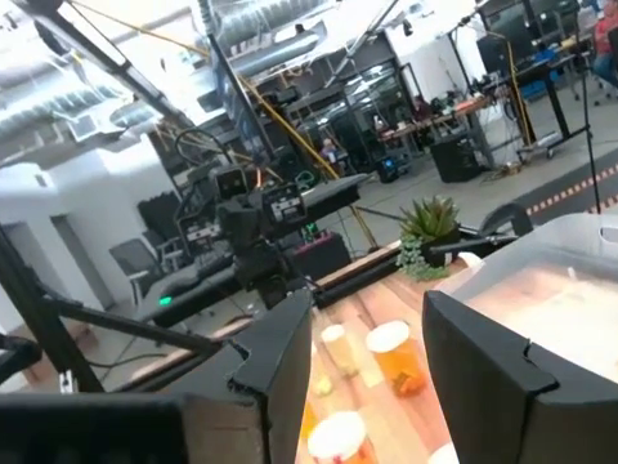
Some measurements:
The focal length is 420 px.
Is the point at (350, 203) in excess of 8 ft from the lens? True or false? false
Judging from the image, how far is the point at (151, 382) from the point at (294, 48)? about 17.0 ft
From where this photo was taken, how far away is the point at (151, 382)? about 2.5 ft
